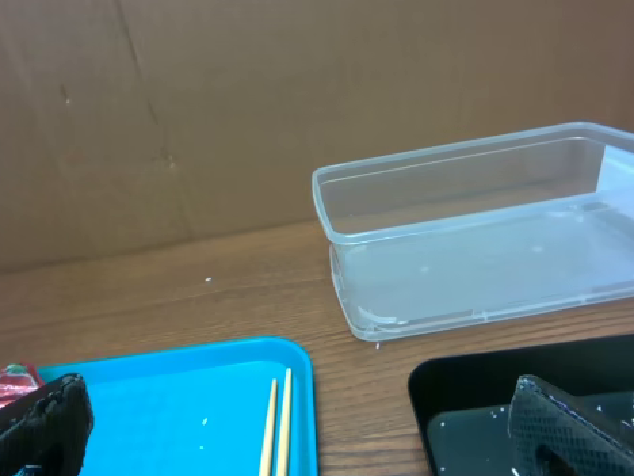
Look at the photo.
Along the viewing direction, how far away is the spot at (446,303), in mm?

384

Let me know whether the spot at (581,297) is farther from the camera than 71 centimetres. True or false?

false

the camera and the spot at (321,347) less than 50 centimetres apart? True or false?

true

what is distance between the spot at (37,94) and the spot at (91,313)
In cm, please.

29

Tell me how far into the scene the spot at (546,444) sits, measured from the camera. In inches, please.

3

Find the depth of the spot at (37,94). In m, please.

0.53

